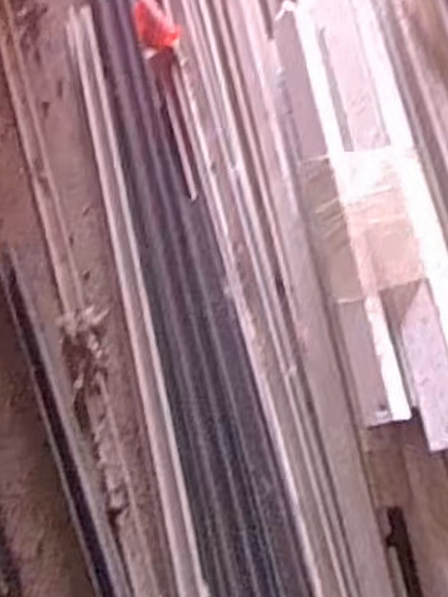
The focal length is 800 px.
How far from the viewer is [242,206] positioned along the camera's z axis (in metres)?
0.77

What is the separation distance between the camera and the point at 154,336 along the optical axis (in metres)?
0.74

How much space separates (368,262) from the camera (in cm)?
63.9

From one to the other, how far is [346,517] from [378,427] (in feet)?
0.36

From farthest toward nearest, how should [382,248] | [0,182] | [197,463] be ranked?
[0,182] > [197,463] > [382,248]

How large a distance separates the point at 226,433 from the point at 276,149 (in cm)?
28.1

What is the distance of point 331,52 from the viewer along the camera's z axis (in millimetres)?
689

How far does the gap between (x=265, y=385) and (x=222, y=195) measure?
18.8cm

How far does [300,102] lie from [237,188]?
124mm

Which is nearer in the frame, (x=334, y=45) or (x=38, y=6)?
(x=334, y=45)

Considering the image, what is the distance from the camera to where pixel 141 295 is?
74.4cm

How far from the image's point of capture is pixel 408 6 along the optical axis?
0.72m

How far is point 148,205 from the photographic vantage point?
0.76 m

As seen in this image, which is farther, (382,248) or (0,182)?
(0,182)

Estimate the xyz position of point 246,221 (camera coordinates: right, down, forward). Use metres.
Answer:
(0.022, -0.075, 0.765)

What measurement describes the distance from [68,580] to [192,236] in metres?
0.33

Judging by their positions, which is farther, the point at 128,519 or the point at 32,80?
the point at 32,80

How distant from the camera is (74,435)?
73.7 centimetres

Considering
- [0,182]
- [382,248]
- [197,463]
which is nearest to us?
[382,248]

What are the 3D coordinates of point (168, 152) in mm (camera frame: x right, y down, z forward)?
(-55, -145, 780)

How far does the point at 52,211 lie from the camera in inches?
31.32

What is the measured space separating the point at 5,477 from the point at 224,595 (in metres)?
0.22

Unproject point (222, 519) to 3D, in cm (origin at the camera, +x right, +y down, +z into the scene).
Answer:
(-0.1, 18.6, 69.9)
